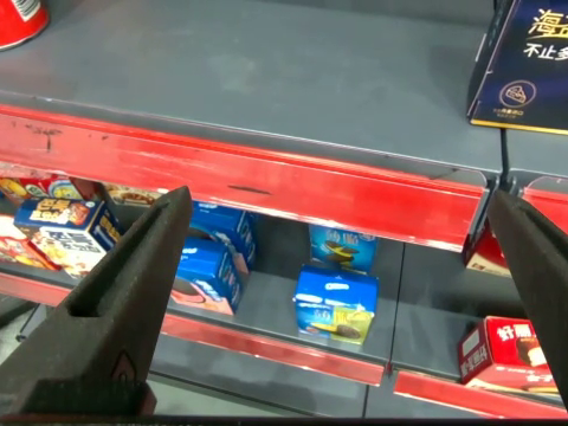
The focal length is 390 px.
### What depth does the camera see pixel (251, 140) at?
Somewhere near 22.2 cm.

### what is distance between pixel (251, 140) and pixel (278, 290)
About 41.2 cm.

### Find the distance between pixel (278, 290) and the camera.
Pixel (278, 290) sits about 60.1 cm away.

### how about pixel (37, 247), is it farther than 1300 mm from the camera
No

